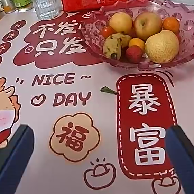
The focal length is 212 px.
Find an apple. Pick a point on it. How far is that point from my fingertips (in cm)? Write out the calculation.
Where the fingertips would meet: at (101, 129), depth ~ 12.9 cm
Apple: at (148, 24), depth ~ 43.9 cm
Forward = object depth - fingertip depth = 43.9 - 12.9 = 31.0 cm
Right of the fingertips ~ 10.4 cm
Down from the fingertips ~ -13.7 cm
Distance = sqrt(forward**2 + right**2 + down**2) = sqrt(31.0**2 + 10.4**2 + (-13.7)**2) = 35.5 cm
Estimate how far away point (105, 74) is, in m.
0.424
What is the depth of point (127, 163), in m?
0.278
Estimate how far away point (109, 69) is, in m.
0.432
